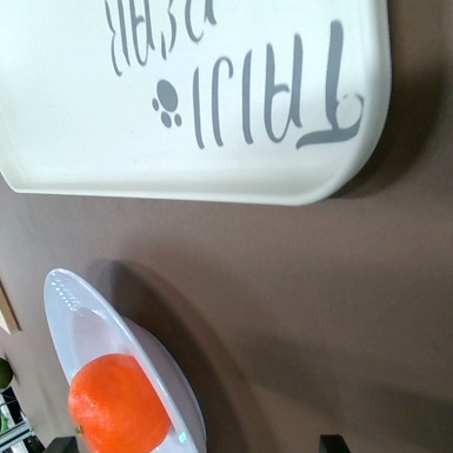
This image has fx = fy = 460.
Input: does the orange @ column 118, row 413 sit more than 39mm away from the gripper's straight-ahead line? (yes/no)
Output: yes
Input: Does a forward translation of 200mm carry the gripper's fingertips past the point level with the orange @ column 118, row 413? (yes/no)
Output: yes
